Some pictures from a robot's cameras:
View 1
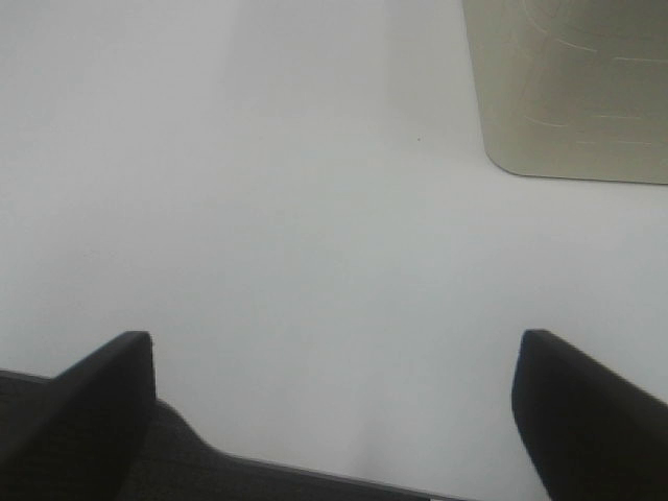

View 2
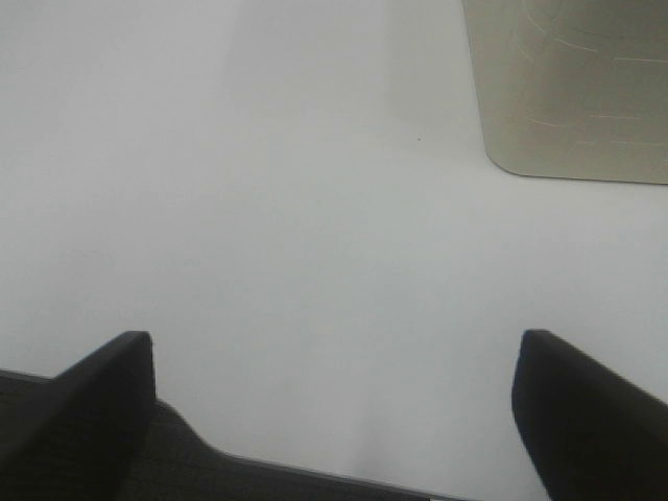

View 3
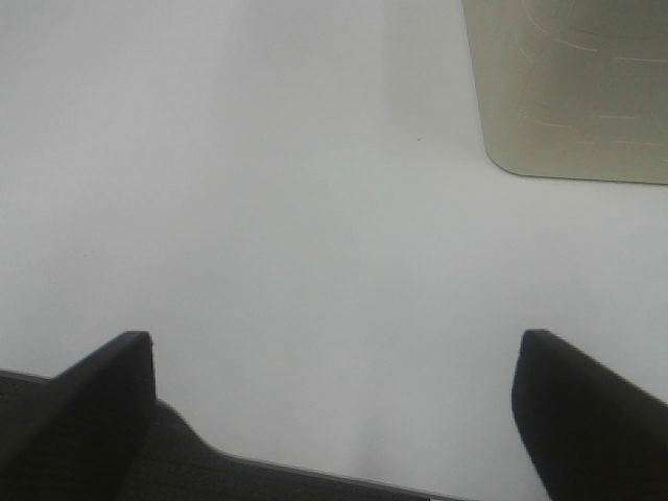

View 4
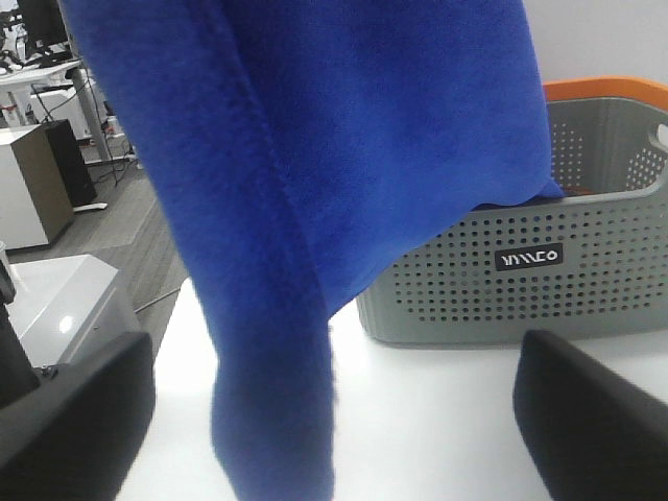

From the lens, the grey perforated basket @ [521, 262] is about 41 centimeters away.
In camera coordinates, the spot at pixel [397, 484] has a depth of 36 centimeters.
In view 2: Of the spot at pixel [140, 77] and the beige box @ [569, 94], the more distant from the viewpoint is the spot at pixel [140, 77].
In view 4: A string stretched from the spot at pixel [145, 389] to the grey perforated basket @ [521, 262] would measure 35 centimeters.
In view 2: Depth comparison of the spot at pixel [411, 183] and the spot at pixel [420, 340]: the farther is the spot at pixel [411, 183].
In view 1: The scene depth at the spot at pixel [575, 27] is 30 centimeters.
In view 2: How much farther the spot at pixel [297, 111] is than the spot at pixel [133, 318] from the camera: 11 centimeters.
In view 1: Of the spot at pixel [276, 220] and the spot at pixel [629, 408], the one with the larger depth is the spot at pixel [276, 220].
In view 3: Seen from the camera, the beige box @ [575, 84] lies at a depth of 34 centimeters.
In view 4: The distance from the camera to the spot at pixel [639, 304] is 42 centimeters.
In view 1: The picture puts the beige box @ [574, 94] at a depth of 35 centimeters.
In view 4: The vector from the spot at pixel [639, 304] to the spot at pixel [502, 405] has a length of 14 centimeters.
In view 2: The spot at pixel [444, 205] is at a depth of 42 centimeters.
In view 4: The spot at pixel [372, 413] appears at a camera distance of 42 centimeters.
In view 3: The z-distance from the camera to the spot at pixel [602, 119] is 37 centimeters.
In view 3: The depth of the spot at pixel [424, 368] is 35 centimeters.
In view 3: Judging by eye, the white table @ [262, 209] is 41 centimeters from the camera.
